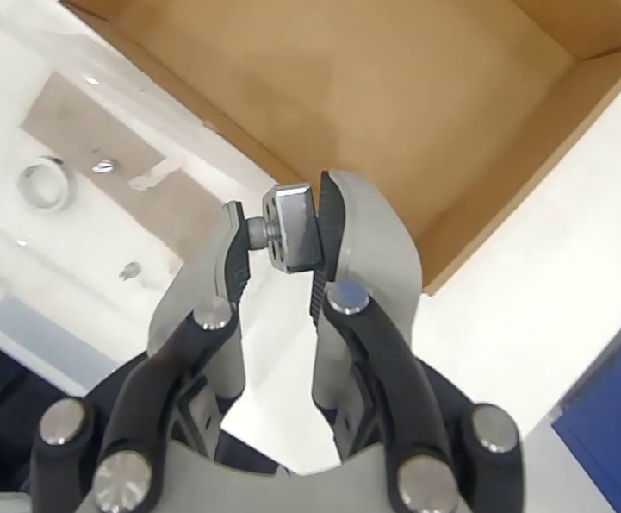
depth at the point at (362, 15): 12 in.
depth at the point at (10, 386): 30 in.
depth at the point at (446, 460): 3 in.
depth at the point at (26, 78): 12 in.
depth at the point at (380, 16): 12 in.
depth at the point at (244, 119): 12 in.
